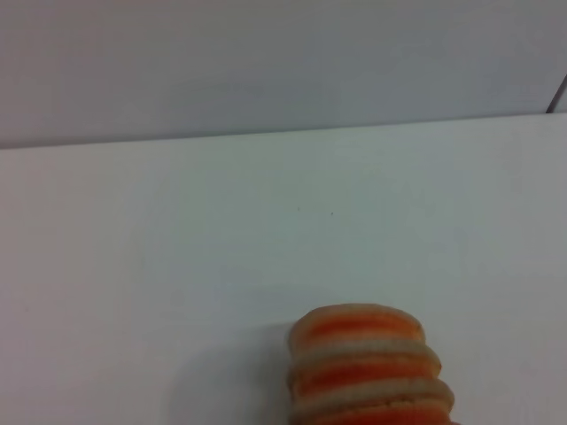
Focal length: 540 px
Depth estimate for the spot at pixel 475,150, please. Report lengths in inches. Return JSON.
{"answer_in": 13.4}

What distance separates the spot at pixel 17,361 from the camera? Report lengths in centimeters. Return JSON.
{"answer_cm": 24.0}

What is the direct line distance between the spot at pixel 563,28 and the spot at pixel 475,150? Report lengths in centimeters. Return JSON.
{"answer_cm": 8.2}

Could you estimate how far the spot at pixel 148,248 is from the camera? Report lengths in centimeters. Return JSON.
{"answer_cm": 28.6}

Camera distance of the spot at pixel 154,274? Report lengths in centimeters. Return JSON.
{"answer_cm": 27.5}

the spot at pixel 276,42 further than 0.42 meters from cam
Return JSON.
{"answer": false}

